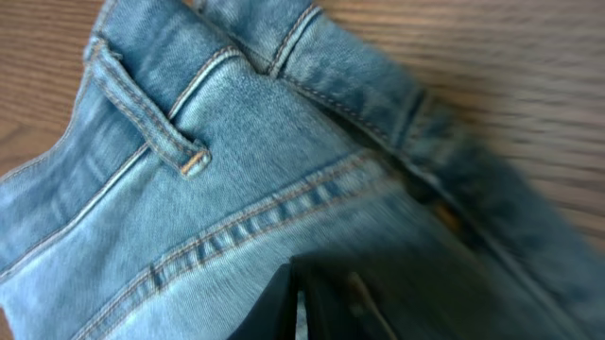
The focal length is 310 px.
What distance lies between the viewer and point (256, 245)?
9.5cm

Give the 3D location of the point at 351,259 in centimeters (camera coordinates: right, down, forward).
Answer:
(1.5, 2.6, 8.8)

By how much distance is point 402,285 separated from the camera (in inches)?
3.38

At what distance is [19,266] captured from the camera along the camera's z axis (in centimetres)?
13.1

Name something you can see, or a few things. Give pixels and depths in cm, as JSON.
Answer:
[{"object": "denim", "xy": [190, 217], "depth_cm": 10.4}]

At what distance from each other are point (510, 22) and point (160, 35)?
10.9 centimetres

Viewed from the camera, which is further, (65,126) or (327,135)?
(65,126)

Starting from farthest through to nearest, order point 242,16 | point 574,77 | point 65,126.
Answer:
point 65,126 > point 242,16 > point 574,77

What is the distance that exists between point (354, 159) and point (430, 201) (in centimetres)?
2.5

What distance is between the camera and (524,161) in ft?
0.284

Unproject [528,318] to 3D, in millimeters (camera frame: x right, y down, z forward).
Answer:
(62, 41, 82)

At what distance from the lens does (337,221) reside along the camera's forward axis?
0.292ft

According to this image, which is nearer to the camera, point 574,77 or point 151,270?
point 574,77

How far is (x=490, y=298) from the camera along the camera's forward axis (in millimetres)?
83

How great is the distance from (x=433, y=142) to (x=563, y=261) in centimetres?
4.7

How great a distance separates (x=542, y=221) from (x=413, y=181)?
0.036 metres

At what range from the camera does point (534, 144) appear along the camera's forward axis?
8.5 centimetres

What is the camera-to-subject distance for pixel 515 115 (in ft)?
0.285
